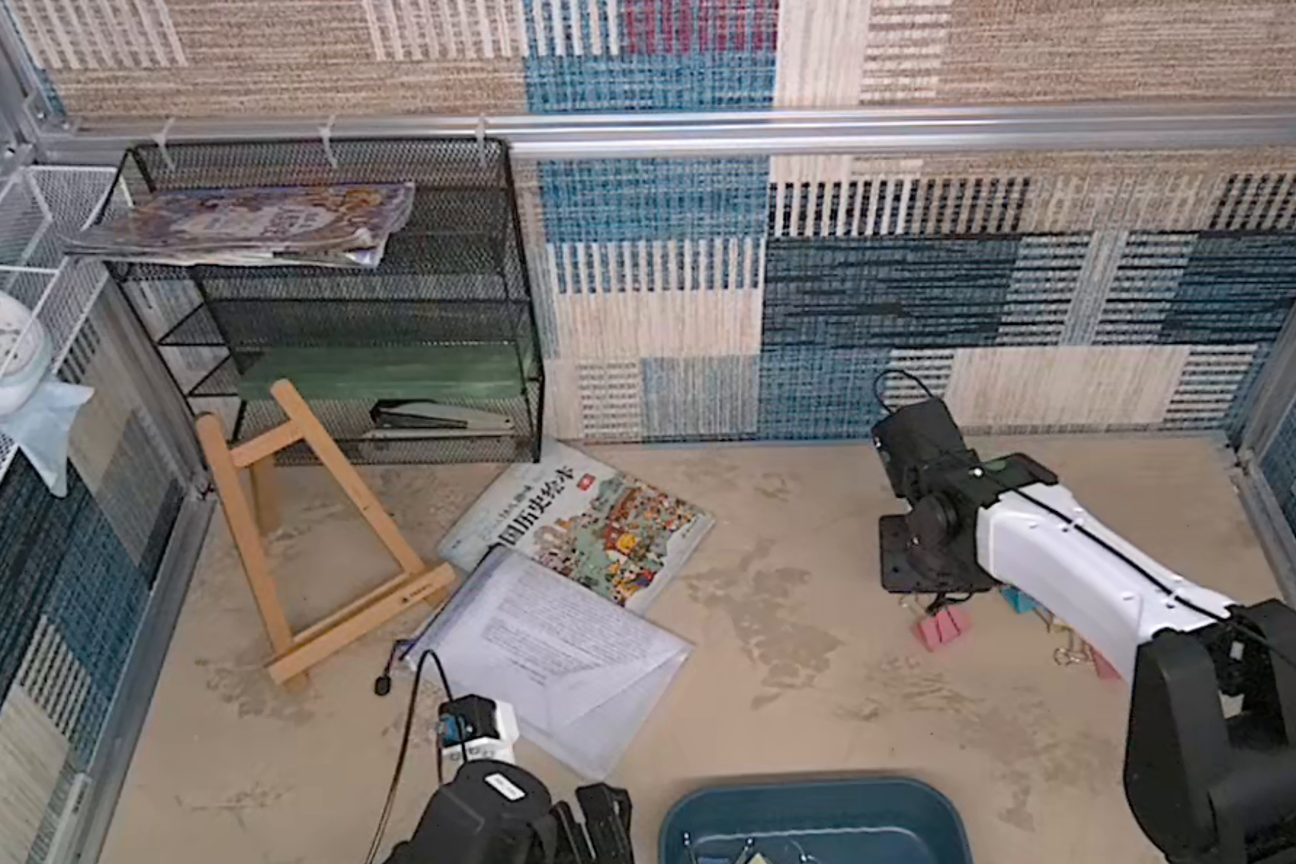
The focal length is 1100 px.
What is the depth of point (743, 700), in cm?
102.6
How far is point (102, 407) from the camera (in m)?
1.083
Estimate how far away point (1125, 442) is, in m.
1.251
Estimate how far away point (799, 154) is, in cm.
100.1
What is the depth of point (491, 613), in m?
1.077
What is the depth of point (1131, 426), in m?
1.255
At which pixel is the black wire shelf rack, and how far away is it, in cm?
(420, 355), 111.2 cm
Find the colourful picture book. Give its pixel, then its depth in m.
(624, 535), 1.139 m
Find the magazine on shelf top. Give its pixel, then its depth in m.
(324, 225), 0.883 m
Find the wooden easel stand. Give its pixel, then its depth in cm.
(422, 584), 105.0 cm
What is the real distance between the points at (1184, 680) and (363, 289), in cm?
84.8
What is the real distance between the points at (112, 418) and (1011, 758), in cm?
92.8
